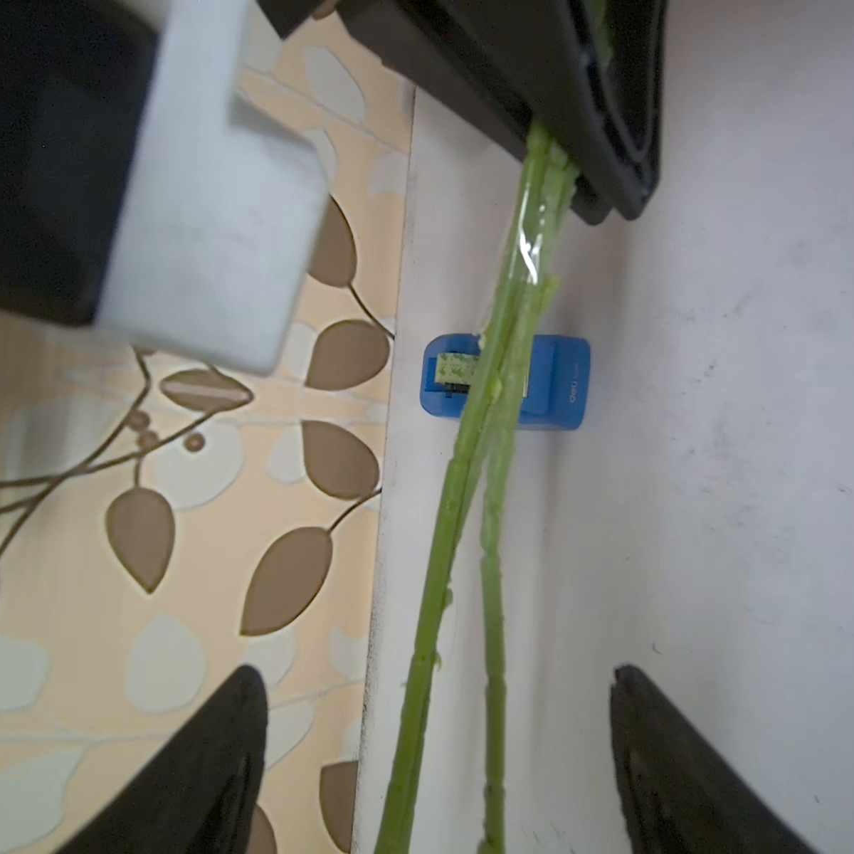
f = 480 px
Q: Along the direction of approach, how far does the blue tape dispenser lie ahead of the tips?
A: 19.3 cm
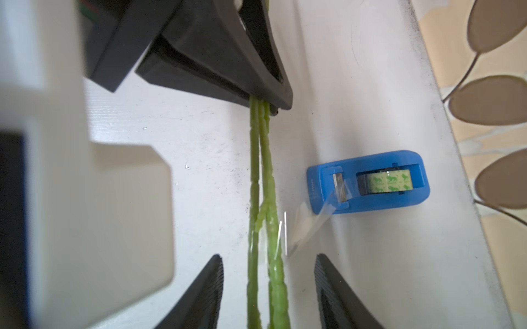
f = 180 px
Q: Along the direction of approach, how far does the blue tape dispenser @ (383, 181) lie ahead of the tips?
A: 9.0 cm
